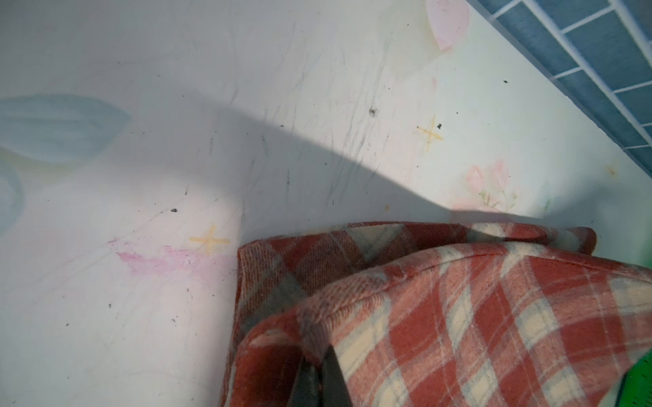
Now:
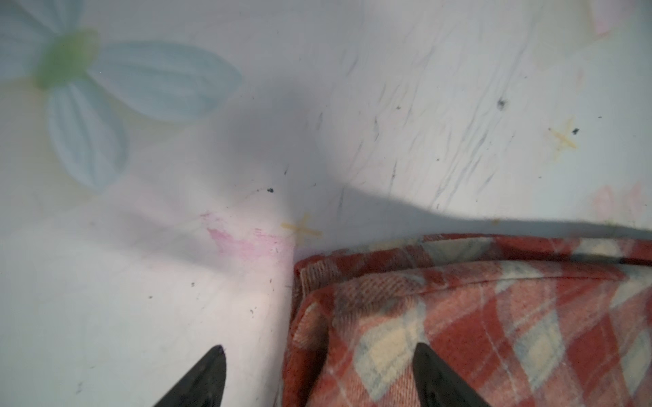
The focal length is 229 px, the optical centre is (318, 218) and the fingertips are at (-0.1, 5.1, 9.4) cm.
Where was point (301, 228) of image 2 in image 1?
[209, 239]
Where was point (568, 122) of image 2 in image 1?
[432, 119]
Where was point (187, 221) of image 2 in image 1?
[95, 250]
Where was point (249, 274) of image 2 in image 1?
[166, 287]
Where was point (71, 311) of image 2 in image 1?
out of view
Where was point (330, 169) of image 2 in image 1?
[229, 184]
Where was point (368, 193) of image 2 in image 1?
[268, 199]
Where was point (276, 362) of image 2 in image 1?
[207, 363]
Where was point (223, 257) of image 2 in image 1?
[137, 276]
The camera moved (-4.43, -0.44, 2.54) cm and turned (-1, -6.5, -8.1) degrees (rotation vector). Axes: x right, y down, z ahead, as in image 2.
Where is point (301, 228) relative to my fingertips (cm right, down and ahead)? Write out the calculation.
Match in image 1: (209, 239)
Lens distortion: small
Corrected for the turn = (209, 239) rotated by (1, 6.5, 8.1) degrees = (238, 221)
Disparity in x = 238 - 301 = -63 px
Pixels from centre = 238 - 318 = -80 px
Depth = (focal length * move right - pixels from centre * move ahead) / disparity = (229 * (-4.43) - (-80) * 2.54) / (-63) = (-1014.47 - (-203.2)) / (-63) = -811.27 / (-63) = 12.9 cm
Right of the camera = (x - centre x) * depth / focal length = (301 - 318) * 12.9 / 229 = -1.0 cm
Down from the camera = (y - centre y) * depth / focal length = (228 - 218) * 12.9 / 229 = 0.6 cm
From the fingertips = (right, down, depth) - fingertips = (-1.0, 0.6, 12.9) - (-0.1, 5.1, 9.4) = (-0.9, -4.5, 3.5) cm
Would closing now pinch that exact spot? no
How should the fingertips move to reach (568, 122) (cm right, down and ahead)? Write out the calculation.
Match in image 1: (432, 119)
Lens distortion: small
Corrected for the turn = (432, 119) rotated by (1, 6.5, 8.1) degrees = (482, 127)
Disparity in x = 482 - 568 = -86 px
Pixels from centre = 482 - 318 = 164 px
Depth = (focal length * move right - pixels from centre * move ahead) / disparity = (229 * (-4.43) - 164 * 2.54) / (-86) = (-1014.47 - 416.56) / (-86) = -1431.03 / (-86) = 16.6 cm
Right of the camera: about 18.1 cm
Down from the camera: about -6.6 cm
From the fingertips = (right, down, depth) - fingertips = (18.1, -6.6, 16.6) - (-0.1, 5.1, 9.4) = (18.2, -11.7, 7.2) cm
Would closing now pinch that exact spot? no
